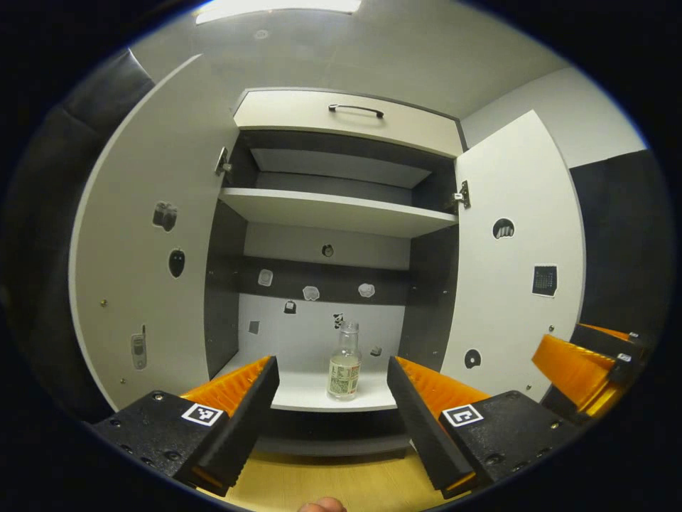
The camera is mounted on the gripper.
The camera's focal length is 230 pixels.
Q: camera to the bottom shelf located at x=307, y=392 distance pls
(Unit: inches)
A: The depth is 15.4 in.
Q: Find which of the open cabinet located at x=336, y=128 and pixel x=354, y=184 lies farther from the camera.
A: The more distant is pixel x=354, y=184.
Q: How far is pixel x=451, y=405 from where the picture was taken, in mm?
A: Estimated at 75 mm.
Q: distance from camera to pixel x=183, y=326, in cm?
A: The camera is 25.2 cm from pixel x=183, y=326.
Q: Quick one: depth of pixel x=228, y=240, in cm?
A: It's 45.7 cm away.
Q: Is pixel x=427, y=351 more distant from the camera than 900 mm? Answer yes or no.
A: no
